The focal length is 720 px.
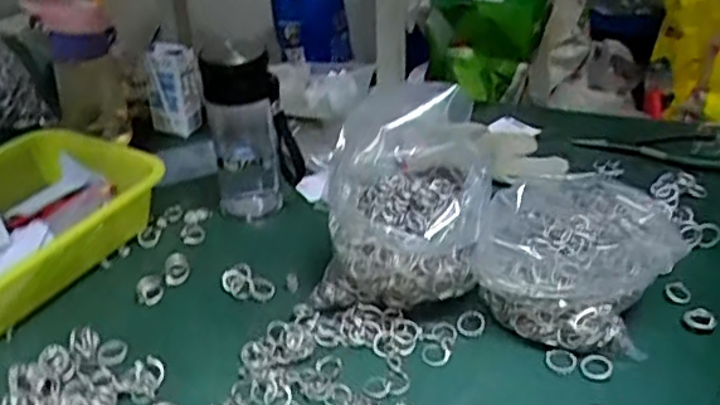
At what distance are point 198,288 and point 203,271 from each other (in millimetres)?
19

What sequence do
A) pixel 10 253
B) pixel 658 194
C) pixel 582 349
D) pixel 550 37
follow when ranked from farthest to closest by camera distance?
pixel 550 37
pixel 658 194
pixel 10 253
pixel 582 349

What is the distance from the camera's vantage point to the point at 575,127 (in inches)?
36.07

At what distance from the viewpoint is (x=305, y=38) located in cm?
226.0

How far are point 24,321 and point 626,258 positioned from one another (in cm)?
52.5

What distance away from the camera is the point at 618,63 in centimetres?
176.9

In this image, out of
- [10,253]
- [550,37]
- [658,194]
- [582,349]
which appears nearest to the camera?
[582,349]

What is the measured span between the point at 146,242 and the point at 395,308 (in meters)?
0.283

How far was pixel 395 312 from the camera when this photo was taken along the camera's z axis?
2.053ft

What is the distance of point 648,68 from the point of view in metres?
1.780

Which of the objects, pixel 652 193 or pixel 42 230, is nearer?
pixel 42 230

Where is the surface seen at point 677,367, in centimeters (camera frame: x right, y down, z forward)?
(25.7, 13.4, 57.9)

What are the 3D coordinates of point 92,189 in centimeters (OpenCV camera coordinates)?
(-28.7, -1.4, 76.7)

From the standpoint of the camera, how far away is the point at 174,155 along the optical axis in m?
0.931

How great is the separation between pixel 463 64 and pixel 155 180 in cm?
134.1

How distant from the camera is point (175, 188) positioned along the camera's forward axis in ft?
2.523

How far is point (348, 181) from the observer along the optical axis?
2.067 ft

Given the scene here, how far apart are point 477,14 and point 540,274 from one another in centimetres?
124.5

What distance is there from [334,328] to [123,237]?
9.94 inches

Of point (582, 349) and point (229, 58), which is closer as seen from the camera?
point (582, 349)

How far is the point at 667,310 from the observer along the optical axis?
0.622 metres

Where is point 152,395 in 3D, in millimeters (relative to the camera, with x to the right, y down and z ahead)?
(-163, 152, 563)
